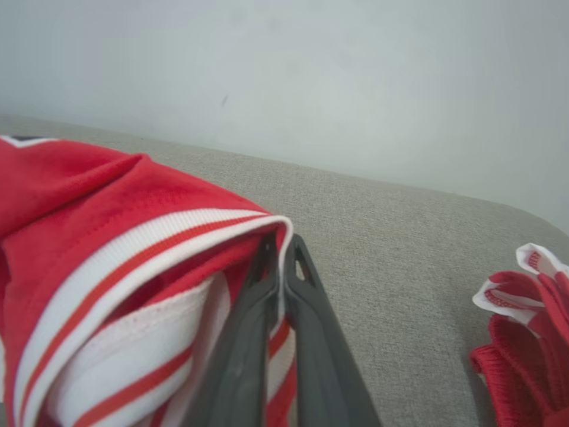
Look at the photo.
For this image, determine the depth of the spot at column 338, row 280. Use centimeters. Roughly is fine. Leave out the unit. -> 21
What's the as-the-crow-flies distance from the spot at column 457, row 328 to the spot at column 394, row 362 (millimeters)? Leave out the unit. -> 68
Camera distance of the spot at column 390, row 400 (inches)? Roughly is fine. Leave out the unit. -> 6
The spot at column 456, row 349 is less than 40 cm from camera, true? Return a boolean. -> True
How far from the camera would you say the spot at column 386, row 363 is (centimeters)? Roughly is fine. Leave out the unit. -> 17
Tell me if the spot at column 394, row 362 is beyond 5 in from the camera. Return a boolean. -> True
